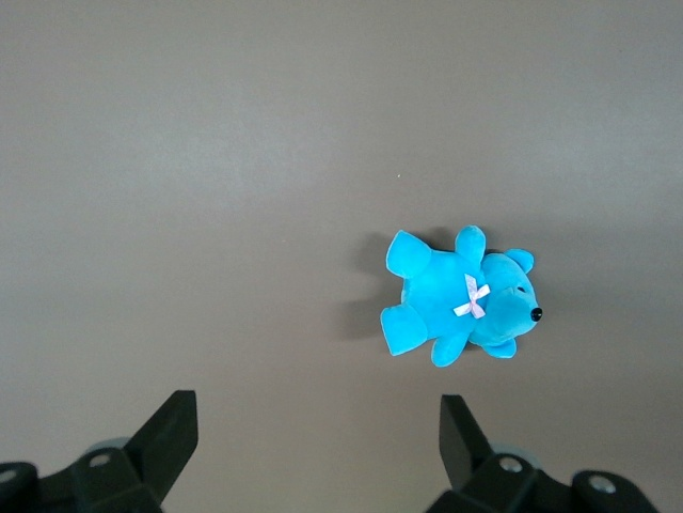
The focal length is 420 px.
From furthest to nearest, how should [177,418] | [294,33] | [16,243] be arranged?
[16,243] → [294,33] → [177,418]

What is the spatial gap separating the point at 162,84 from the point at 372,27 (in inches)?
10.69

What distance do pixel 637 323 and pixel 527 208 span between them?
0.21 m

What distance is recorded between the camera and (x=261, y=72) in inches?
20.13

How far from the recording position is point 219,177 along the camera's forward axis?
0.54 m

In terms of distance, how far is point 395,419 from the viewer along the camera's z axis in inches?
22.98

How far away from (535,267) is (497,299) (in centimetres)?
7.9

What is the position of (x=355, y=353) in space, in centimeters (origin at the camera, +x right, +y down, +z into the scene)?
(1.6, 12.5, 57.0)

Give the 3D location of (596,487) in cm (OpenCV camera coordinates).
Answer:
(5.5, 5.0, 9.1)

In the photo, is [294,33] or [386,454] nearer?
[294,33]

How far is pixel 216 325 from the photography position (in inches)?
22.59

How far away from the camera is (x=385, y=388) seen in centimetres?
57.6

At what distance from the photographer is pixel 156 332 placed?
1.904ft

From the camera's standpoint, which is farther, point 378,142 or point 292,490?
point 292,490

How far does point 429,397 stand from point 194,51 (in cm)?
55.7

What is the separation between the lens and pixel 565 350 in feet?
1.80

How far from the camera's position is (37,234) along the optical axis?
56.3 centimetres

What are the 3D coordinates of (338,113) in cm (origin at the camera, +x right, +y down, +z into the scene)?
(-0.7, -18.5, 51.5)

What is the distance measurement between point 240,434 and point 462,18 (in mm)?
625

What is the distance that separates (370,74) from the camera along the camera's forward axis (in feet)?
1.66

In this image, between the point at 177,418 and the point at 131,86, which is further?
the point at 131,86

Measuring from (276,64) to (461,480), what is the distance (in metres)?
0.51

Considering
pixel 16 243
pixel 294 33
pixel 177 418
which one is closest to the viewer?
pixel 177 418
